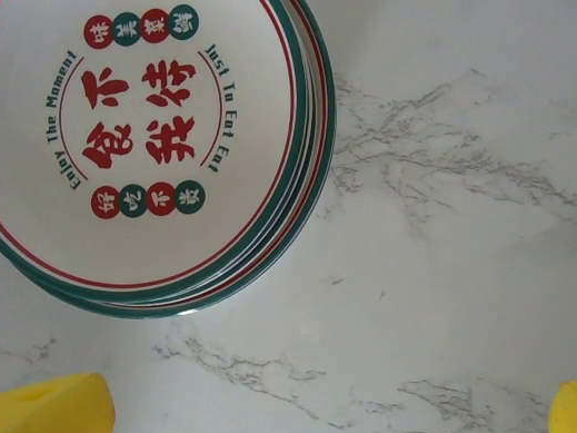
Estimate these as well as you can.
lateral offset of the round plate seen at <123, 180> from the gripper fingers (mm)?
Left: 105mm

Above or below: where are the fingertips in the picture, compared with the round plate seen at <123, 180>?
Below

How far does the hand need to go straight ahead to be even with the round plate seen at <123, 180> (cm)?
13.8cm

